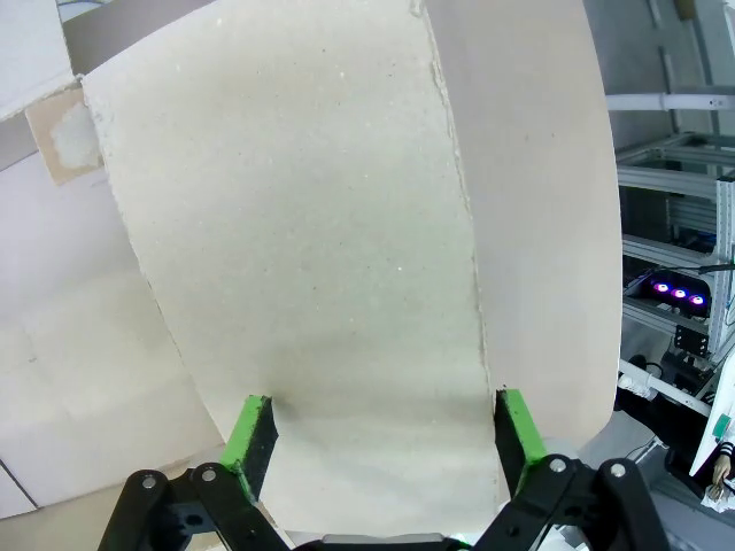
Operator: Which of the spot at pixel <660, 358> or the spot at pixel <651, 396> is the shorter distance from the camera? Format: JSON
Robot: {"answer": "spot at pixel <651, 396>"}
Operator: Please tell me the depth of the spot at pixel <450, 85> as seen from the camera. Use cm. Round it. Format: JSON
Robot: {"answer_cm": 28}
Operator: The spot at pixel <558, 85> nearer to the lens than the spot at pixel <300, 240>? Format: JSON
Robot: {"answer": false}
